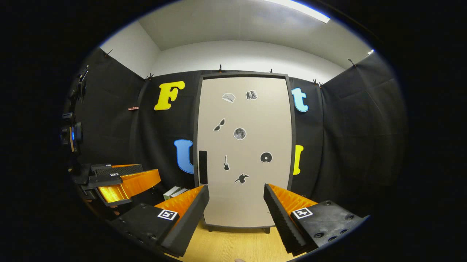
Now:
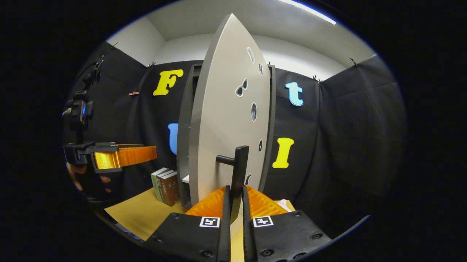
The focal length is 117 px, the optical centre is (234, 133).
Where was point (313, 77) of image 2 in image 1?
[314, 81]
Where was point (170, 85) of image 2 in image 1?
[172, 98]
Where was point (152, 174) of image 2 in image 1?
[165, 195]
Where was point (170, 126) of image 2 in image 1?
[176, 142]
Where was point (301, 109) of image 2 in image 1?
[307, 114]
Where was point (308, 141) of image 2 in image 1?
[316, 145]
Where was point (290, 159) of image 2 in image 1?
[301, 165]
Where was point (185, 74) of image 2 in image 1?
[187, 86]
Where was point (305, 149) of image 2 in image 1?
[314, 153]
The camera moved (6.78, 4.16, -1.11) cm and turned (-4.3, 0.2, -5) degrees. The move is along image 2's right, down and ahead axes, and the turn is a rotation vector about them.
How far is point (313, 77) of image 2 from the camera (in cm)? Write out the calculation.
In image 1: (314, 81)
Lens distortion: too large to triangulate
Depth ≈ 86.9 cm
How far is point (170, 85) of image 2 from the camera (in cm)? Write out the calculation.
In image 1: (172, 98)
Lens distortion: too large to triangulate
Depth ≈ 83.7 cm
